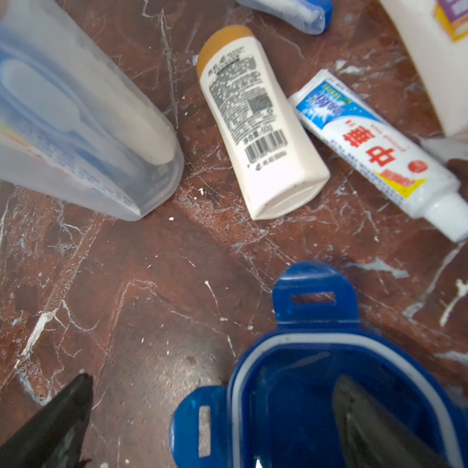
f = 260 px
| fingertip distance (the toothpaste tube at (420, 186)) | 10.2 cm |
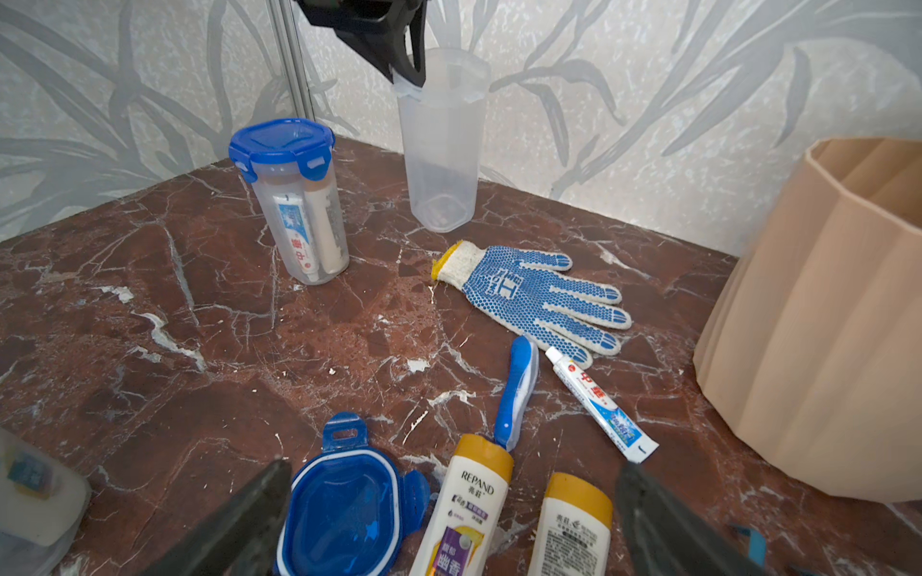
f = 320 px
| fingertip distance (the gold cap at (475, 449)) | 14.8 cm |
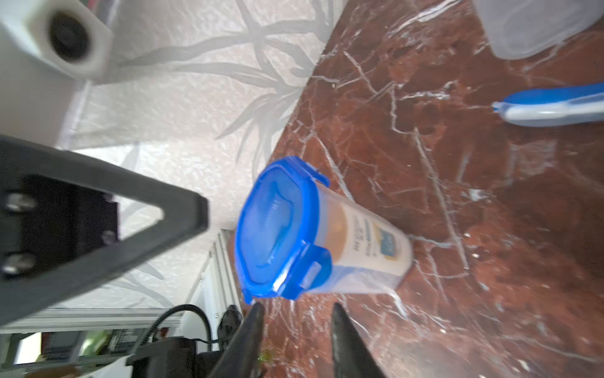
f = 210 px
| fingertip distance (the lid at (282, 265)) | 2.6 cm |
